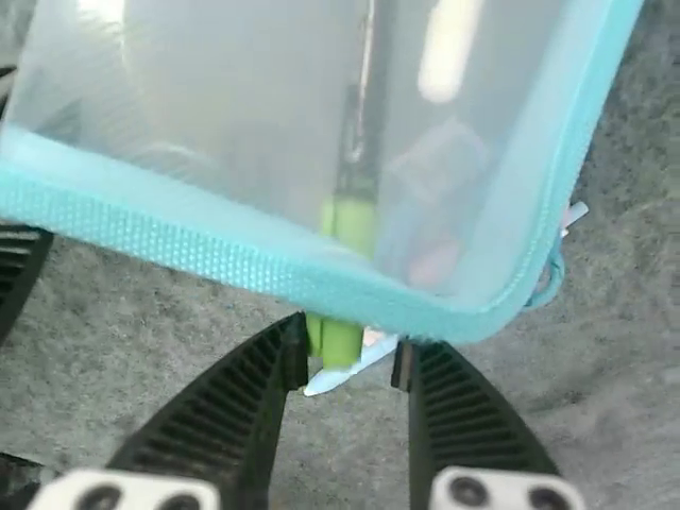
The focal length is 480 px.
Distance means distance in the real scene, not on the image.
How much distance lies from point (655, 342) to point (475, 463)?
17.7 centimetres

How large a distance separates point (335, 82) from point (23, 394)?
21.2cm

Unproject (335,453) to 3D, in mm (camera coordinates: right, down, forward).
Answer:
(-8, 102, 247)

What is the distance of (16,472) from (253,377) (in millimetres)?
239

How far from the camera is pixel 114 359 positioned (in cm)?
22.3

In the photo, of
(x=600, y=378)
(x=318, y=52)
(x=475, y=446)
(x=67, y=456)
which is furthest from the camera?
(x=67, y=456)

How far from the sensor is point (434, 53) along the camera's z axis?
15.9 centimetres

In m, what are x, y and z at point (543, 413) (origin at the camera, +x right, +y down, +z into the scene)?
(0.093, 0.076, 0.232)

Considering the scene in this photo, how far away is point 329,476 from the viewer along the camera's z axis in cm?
25.3

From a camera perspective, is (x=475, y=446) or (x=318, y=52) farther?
(x=318, y=52)

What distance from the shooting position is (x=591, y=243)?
0.197 meters

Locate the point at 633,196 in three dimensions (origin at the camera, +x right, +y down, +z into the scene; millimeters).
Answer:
(110, -23, 187)

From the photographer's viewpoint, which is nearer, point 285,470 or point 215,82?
point 215,82

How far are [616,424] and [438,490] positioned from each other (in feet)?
0.669

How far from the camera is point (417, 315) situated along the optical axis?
119 millimetres

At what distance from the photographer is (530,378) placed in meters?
0.225

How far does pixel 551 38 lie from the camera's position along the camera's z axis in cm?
15.9

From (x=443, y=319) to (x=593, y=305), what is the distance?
0.122 metres

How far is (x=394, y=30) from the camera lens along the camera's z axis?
158mm

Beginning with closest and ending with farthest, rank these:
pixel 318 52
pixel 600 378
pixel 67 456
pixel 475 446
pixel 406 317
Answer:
1. pixel 475 446
2. pixel 406 317
3. pixel 318 52
4. pixel 600 378
5. pixel 67 456

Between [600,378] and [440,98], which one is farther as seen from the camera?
[600,378]

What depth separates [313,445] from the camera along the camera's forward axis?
24.6cm

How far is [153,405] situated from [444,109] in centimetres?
19.1
